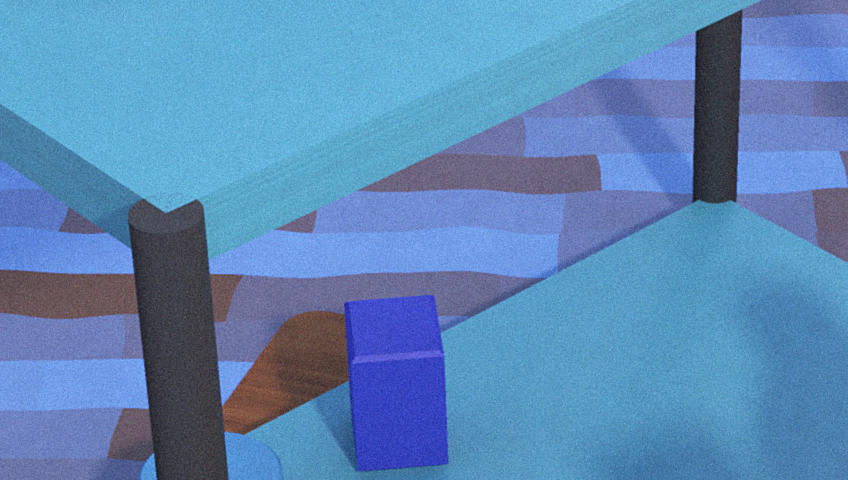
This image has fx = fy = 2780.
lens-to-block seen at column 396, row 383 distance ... 33.1 in
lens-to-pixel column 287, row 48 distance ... 24.8 in
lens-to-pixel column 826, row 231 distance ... 39.1 in
